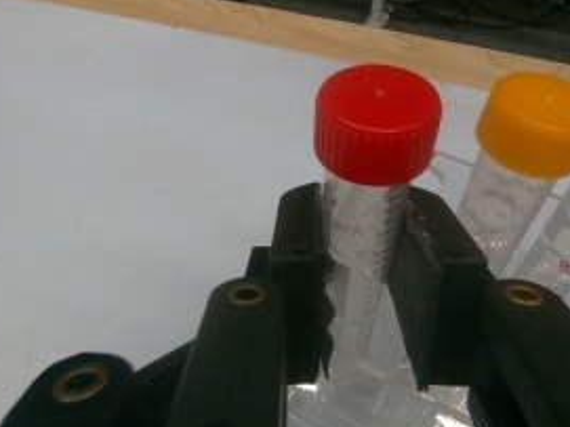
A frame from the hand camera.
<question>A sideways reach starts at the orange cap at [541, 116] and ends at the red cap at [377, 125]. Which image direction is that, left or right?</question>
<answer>Left.</answer>
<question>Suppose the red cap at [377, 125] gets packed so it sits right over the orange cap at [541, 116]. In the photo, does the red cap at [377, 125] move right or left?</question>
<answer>Right.</answer>
